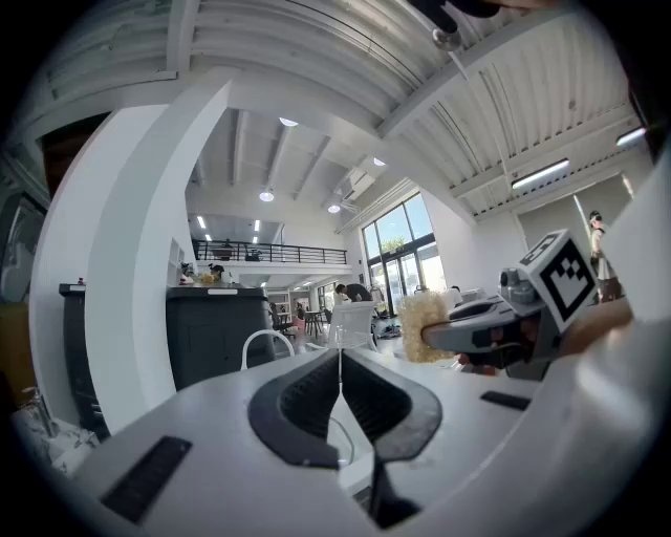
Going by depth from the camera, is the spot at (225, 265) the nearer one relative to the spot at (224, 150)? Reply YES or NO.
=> NO
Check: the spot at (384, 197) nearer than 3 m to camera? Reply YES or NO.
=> NO
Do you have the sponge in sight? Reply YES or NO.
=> YES
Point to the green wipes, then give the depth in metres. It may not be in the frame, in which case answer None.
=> None
